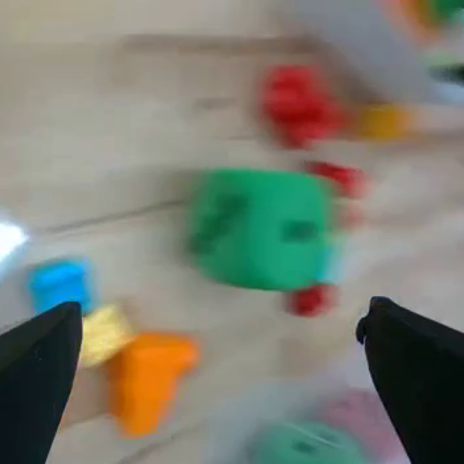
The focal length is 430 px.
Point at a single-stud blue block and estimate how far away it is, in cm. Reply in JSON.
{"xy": [60, 276], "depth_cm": 26.3}
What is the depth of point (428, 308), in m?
0.533
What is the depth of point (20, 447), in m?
0.076
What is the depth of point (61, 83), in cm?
26.6
